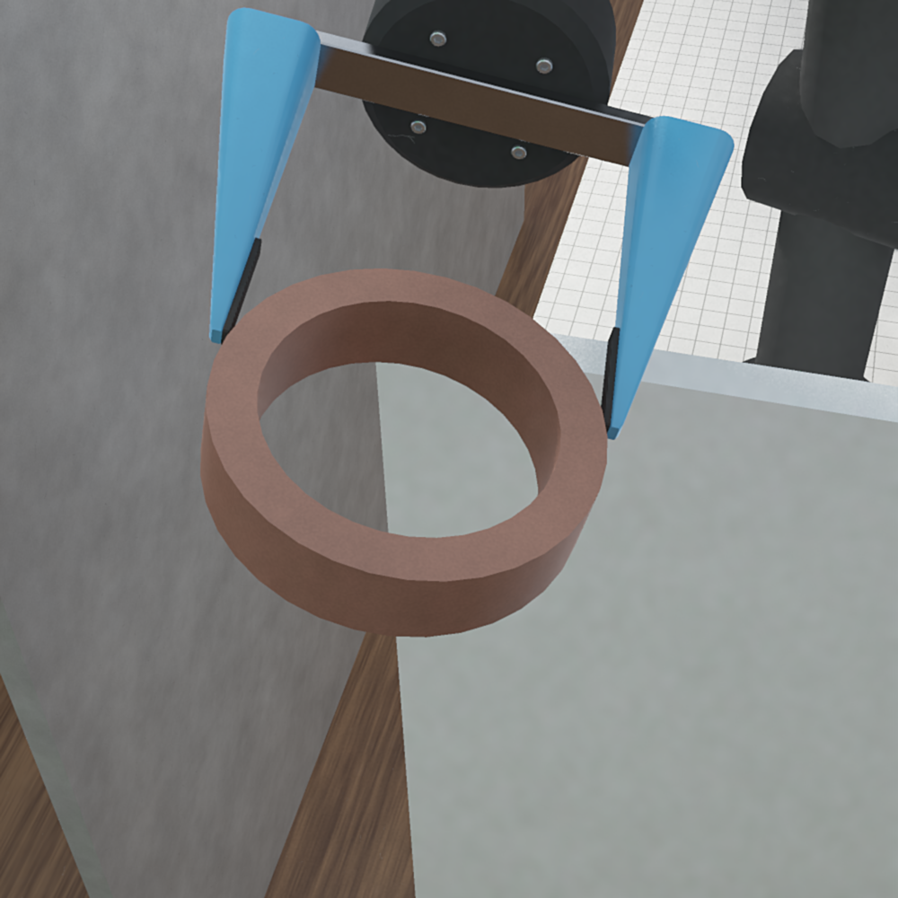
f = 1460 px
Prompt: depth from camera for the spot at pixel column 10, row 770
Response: 59.8 in.

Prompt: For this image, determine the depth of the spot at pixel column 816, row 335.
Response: 28.5 in.

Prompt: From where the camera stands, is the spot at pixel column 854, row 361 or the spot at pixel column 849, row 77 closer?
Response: The spot at pixel column 849, row 77.

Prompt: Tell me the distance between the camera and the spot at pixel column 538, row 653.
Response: 27.5 in.

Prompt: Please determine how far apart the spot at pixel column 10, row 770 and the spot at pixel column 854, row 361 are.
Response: 42.9 in.

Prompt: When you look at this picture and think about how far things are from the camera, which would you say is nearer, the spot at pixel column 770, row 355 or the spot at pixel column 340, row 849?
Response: The spot at pixel column 770, row 355.

